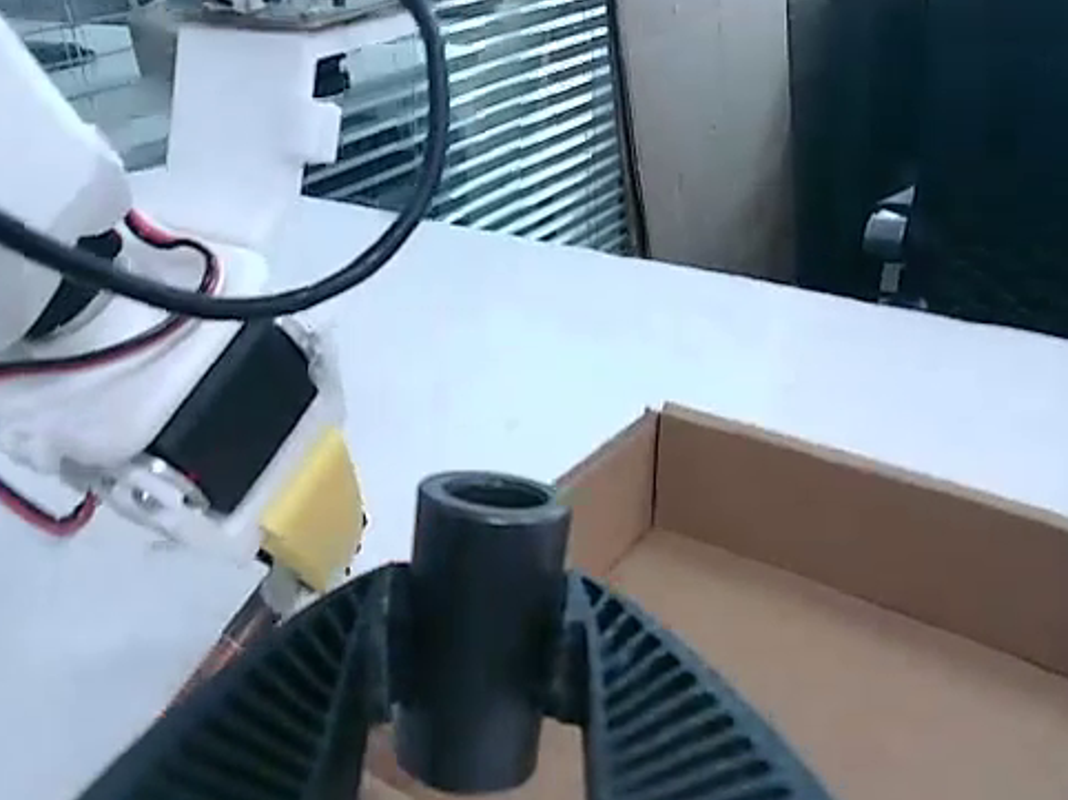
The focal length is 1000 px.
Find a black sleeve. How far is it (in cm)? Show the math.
Pixel: (490, 546)
Edge pixels: (467, 795), (498, 475)
Size in the image = sqrt((498 - 467)^2 + (795 - 475)^2) = 321 px
Real size ≈ 4.0 cm
Distance from the camera = focal length * real size / size in the image = 1000 * 4.0 / 321 = 12.5 cm
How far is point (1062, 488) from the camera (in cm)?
33.4
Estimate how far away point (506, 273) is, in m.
0.53
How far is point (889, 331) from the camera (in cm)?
43.7
